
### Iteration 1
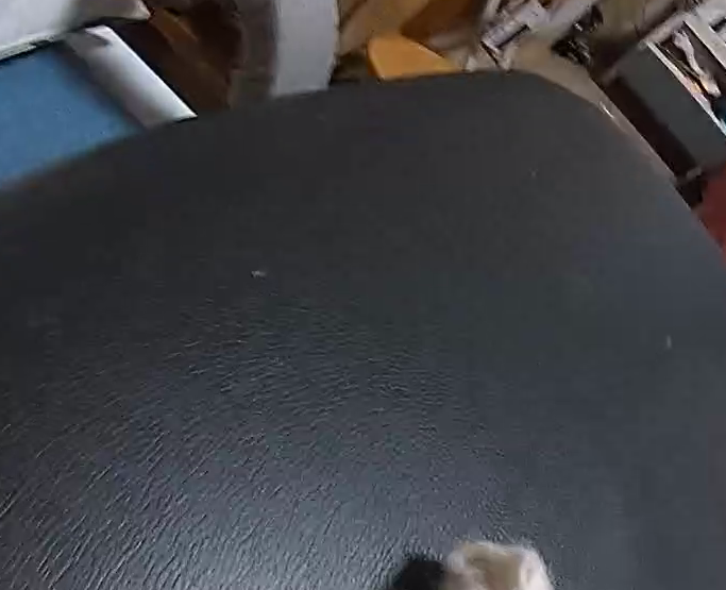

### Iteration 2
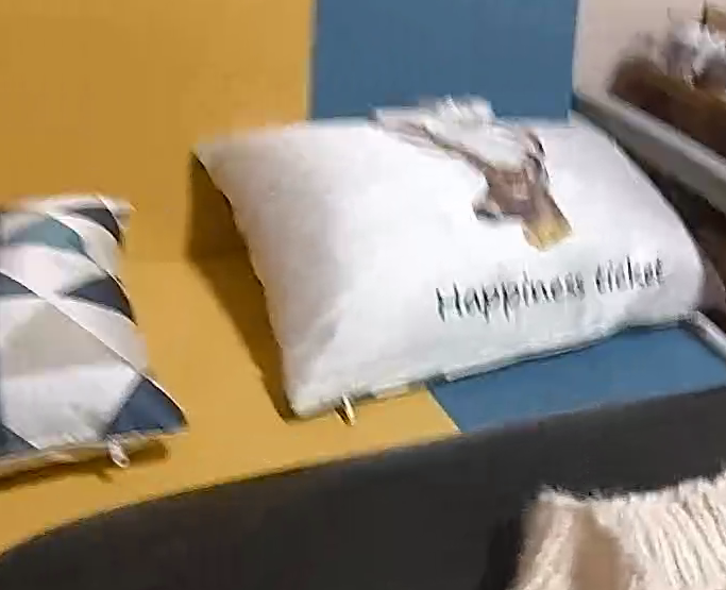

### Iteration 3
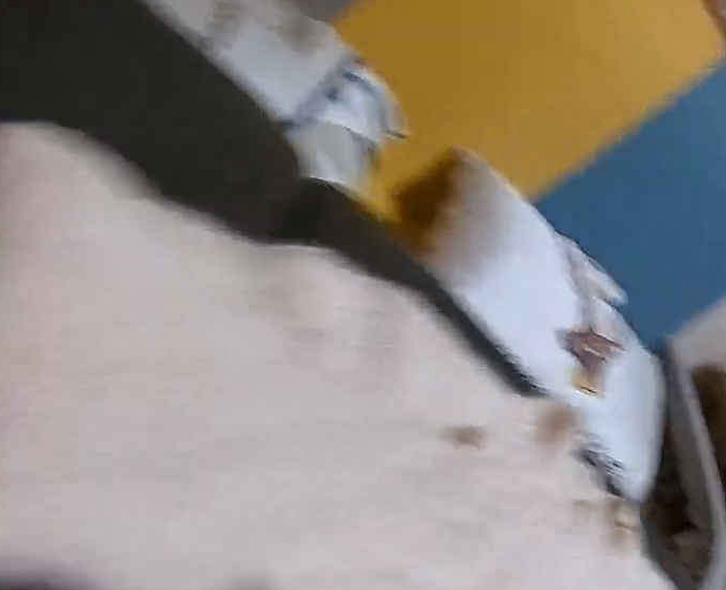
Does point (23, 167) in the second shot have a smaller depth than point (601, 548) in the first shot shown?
no
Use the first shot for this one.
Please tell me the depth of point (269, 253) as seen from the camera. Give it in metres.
0.191 meters
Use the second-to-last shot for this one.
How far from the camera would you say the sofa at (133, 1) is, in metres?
0.588 meters
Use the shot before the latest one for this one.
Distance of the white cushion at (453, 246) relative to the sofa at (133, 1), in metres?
0.407 meters
